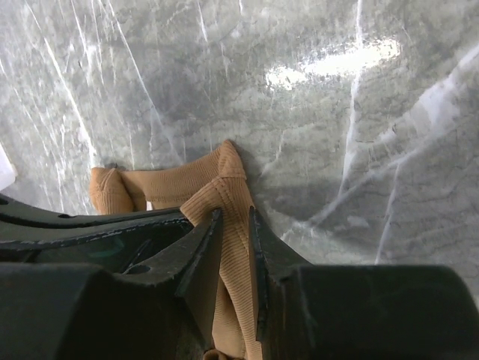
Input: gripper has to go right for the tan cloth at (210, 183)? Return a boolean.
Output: false
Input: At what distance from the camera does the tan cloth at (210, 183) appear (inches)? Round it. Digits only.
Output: 6
